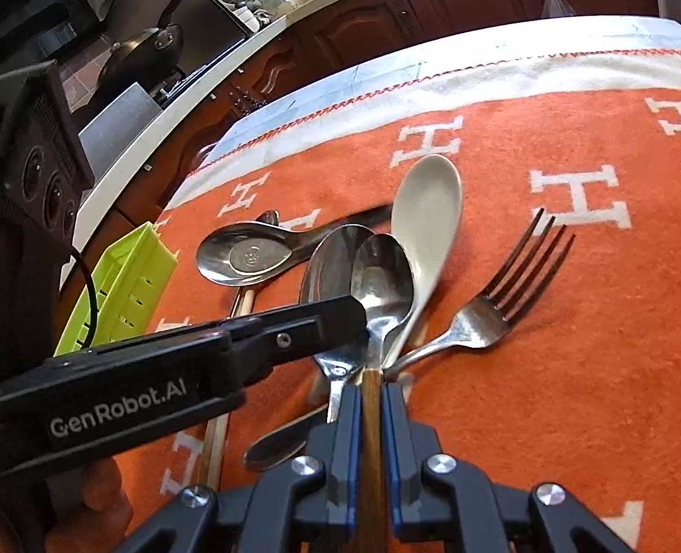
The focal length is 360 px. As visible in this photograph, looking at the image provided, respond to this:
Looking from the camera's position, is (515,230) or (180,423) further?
(515,230)

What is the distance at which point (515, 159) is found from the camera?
0.167 metres

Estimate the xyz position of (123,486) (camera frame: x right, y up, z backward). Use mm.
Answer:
(-152, -137, -177)

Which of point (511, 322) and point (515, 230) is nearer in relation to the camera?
point (511, 322)

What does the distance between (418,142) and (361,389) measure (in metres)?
0.170

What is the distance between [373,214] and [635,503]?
0.597ft

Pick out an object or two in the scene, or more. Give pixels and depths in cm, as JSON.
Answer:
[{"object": "fork", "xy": [497, 298], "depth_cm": 12.9}, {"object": "lime-green tray", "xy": [120, 280], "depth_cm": 25.1}, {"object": "white ceramic spoon", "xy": [427, 210], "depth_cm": 15.0}]

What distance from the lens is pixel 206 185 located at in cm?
39.3

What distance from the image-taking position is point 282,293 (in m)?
0.198

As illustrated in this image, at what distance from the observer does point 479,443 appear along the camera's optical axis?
0.330 ft

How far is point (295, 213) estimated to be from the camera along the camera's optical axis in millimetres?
241

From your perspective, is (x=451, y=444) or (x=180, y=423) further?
(x=451, y=444)

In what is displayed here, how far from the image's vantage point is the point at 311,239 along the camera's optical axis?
210mm

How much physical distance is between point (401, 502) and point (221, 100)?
796 millimetres

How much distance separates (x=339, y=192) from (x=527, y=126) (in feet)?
0.416

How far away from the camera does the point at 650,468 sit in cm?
6.4

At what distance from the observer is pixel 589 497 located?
7.1 cm

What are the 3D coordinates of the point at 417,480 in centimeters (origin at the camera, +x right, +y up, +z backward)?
(1.7, -4.7, -7.1)
